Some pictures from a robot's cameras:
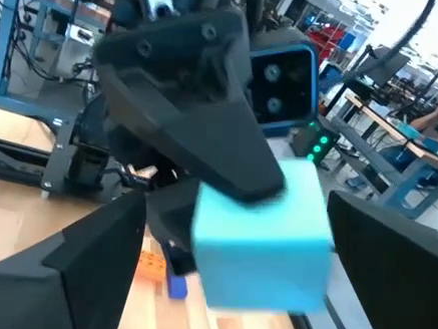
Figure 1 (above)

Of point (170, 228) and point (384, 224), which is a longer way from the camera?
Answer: Between point (170, 228) and point (384, 224), the more distant from the lens is point (170, 228).
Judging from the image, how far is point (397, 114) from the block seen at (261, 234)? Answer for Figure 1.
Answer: Measured point to point, point (397, 114) and the block seen at (261, 234) are 427.4 cm apart.
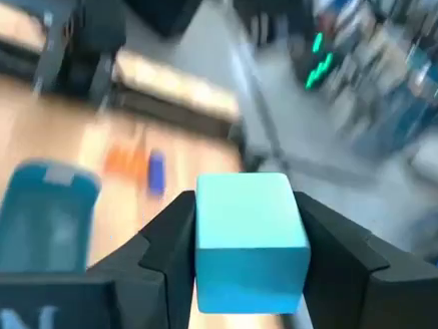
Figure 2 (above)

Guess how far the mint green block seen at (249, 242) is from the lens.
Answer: The mint green block seen at (249, 242) has a depth from the camera of 8.5 cm.
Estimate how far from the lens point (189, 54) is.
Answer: The depth of point (189, 54) is 258.7 cm.
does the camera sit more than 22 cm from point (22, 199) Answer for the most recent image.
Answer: yes
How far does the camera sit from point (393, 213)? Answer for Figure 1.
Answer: The camera is separated from point (393, 213) by 9.0 cm.
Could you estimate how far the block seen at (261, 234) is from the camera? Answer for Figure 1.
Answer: The block seen at (261, 234) lies at roughly 8.6 cm from the camera.
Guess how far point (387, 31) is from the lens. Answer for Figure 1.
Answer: In camera coordinates, point (387, 31) has a depth of 443.1 cm.
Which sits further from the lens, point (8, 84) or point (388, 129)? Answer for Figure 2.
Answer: Of point (388, 129) and point (8, 84), the one sitting further away is point (388, 129).
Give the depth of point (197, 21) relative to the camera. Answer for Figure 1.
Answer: The distance between the lens and point (197, 21) is 12.8 cm.
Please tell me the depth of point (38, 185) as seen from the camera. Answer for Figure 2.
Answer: Point (38, 185) has a depth from the camera of 40.3 cm.
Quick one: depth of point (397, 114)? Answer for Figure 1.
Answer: The image puts point (397, 114) at a depth of 379.0 cm.
